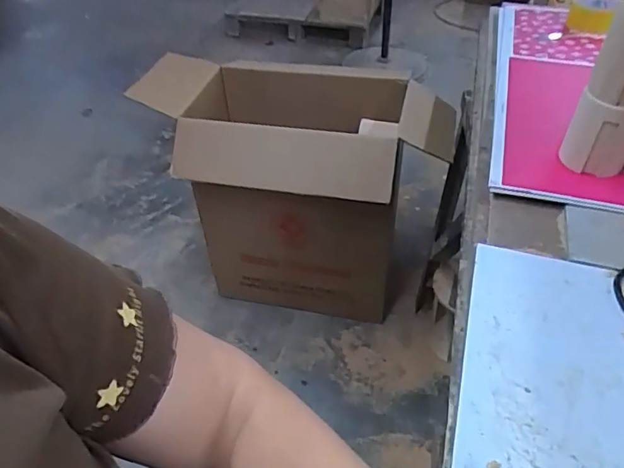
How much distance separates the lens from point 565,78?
39.10 inches

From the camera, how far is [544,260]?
0.56 metres

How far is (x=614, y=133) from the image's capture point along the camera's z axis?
63.1 cm

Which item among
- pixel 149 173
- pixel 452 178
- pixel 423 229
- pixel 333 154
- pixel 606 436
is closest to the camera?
pixel 606 436

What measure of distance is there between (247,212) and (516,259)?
67.5 centimetres

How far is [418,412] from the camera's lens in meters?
1.14

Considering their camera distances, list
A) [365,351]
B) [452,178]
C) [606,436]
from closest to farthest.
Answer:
[606,436]
[452,178]
[365,351]

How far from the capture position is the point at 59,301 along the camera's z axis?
0.21 metres

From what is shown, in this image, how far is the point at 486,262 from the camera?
56.2 centimetres

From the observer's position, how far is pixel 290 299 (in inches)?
53.62

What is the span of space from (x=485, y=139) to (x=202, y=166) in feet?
1.84

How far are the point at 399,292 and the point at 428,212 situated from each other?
0.33 metres

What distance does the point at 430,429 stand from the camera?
1.10m

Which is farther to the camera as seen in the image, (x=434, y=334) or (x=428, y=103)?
(x=434, y=334)

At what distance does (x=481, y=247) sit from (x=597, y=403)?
0.20 m

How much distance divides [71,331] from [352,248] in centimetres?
93.3

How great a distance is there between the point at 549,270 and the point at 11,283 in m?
0.52

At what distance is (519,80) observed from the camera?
3.282 ft

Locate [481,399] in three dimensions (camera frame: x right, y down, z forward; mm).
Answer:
(150, 146, 442)

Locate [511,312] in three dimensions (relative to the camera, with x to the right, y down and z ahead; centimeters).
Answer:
(20.1, 7.9, 50.3)

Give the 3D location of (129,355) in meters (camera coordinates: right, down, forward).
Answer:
(-0.088, 0.058, 0.240)

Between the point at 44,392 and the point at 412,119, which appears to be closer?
the point at 44,392

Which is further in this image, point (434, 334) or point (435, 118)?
point (434, 334)
